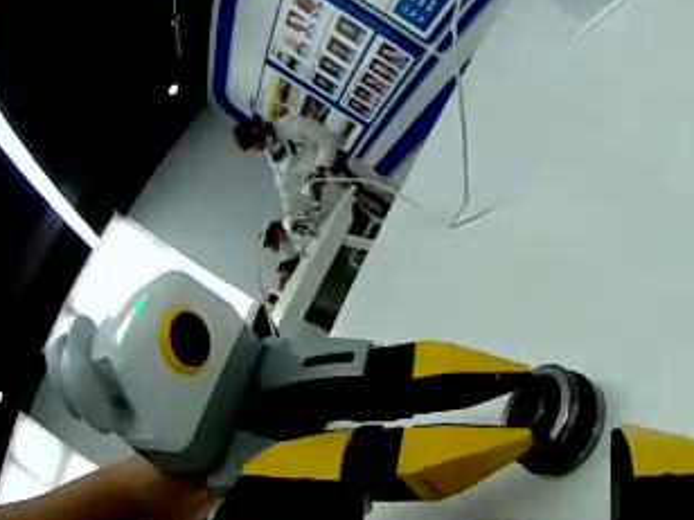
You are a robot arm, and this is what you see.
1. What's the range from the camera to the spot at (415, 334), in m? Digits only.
0.397
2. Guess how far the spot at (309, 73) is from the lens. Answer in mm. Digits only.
3498
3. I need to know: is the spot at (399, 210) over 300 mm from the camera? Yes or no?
Yes
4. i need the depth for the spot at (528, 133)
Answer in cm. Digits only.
38.8
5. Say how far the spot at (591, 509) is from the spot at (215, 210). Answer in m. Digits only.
4.486
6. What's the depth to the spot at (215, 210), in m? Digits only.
4.382
